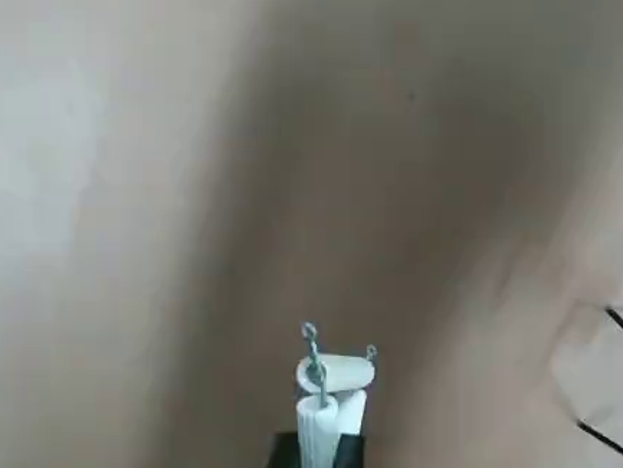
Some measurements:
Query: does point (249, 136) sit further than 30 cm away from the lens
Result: Yep
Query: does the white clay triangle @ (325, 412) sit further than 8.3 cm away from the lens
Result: Yep
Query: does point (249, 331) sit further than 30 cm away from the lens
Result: Yep
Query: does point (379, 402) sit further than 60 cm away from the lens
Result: Nope
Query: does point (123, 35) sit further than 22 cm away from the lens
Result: Yep
